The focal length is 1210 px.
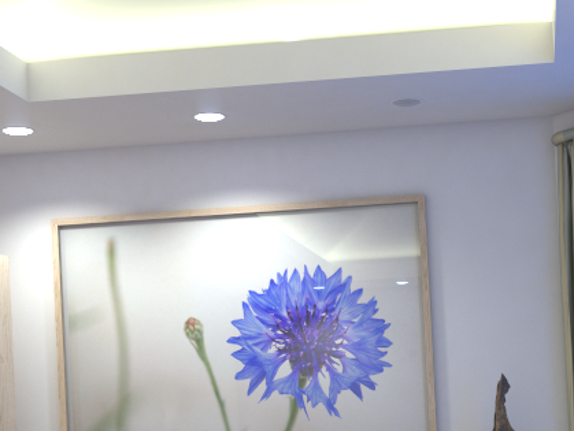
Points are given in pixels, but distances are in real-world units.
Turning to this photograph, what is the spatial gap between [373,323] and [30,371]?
157 centimetres

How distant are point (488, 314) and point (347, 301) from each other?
622 mm

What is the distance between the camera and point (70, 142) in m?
5.56

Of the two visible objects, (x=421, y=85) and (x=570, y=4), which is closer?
(x=570, y=4)

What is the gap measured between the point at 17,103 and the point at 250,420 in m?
1.63

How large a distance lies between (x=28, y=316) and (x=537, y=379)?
7.55ft

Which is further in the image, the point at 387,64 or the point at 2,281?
the point at 2,281

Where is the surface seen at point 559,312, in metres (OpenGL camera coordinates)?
(1.17, -0.41, -5.14)

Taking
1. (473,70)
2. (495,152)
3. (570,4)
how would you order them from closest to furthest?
(570,4) → (473,70) → (495,152)

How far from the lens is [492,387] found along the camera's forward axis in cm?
515

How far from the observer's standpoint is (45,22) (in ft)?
16.1

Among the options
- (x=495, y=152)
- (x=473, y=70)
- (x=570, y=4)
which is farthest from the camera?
(x=495, y=152)

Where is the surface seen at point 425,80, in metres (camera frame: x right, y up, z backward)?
(0.53, 0.51, -4.67)

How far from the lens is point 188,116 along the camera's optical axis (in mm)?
5150

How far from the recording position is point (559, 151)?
5169 millimetres

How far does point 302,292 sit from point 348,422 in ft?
2.00

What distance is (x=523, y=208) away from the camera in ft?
17.2

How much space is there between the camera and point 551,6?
460cm

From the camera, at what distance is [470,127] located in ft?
17.5

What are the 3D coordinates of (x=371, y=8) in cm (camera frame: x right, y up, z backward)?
(32, 77, -469)

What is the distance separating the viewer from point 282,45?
4697 millimetres

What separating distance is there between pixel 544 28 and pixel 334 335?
1.64m
